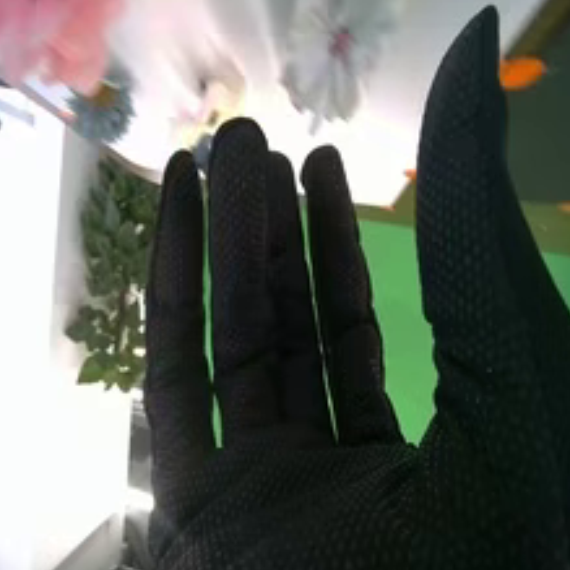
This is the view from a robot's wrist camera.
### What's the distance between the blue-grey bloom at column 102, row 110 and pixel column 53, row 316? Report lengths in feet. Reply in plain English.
A straight line from the blue-grey bloom at column 102, row 110 to pixel column 53, row 316 would be 9.6 ft long.

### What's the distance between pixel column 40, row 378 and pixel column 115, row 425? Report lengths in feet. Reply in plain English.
A straight line from pixel column 40, row 378 to pixel column 115, row 425 would be 3.0 ft long.

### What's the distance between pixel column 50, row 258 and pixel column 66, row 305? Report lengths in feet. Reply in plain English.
A straight line from pixel column 50, row 258 to pixel column 66, row 305 would be 0.8 ft long.

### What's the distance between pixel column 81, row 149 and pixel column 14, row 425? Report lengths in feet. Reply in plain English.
A straight line from pixel column 81, row 149 to pixel column 14, row 425 would be 4.5 ft long.

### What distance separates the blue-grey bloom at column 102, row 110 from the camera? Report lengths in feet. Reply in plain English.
The blue-grey bloom at column 102, row 110 is at a depth of 0.6 ft.

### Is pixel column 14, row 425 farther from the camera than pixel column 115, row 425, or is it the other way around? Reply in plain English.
Between pixel column 14, row 425 and pixel column 115, row 425, the object deeper in the scene is pixel column 115, row 425.

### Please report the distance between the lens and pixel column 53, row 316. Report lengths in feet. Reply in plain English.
The distance from the camera to pixel column 53, row 316 is 8.1 ft.

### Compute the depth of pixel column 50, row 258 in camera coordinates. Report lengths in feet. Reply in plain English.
The range from the camera to pixel column 50, row 258 is 7.9 ft.

